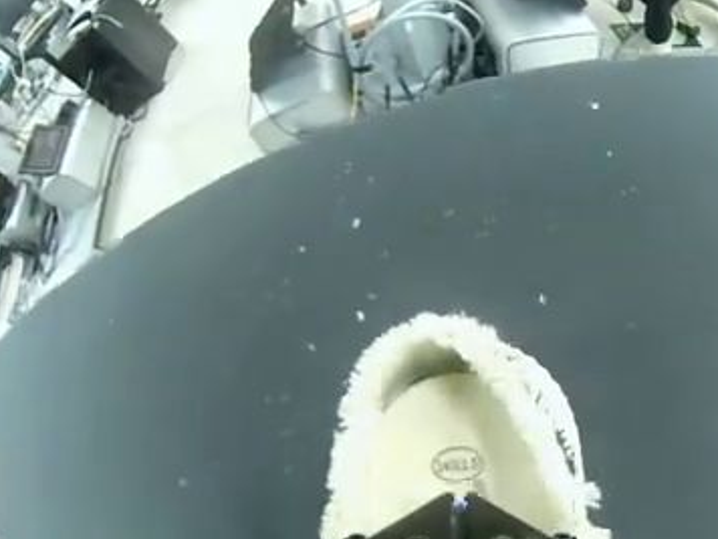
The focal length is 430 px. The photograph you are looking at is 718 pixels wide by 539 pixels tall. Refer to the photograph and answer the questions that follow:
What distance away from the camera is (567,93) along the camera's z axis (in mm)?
178

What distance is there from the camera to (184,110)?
1.575 meters

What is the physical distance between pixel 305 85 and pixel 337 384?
0.842 meters

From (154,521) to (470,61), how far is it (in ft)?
3.280

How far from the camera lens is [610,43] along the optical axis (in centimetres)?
102.2

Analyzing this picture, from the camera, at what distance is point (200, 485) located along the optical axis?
186 millimetres

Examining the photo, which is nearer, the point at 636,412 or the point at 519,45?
the point at 636,412

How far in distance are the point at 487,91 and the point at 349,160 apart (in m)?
0.075

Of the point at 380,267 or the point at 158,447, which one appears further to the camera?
the point at 158,447

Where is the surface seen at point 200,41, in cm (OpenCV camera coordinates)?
(-82.9, -113.1, 178.6)

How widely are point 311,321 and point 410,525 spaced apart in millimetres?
114

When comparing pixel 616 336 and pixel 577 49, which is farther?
pixel 577 49

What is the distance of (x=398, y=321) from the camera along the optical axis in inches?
6.72

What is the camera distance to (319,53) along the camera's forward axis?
0.898m

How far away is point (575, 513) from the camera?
0.265 feet

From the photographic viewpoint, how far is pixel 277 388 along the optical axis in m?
0.183

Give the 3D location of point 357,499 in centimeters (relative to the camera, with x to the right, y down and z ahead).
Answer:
(-0.3, 6.8, 11.5)
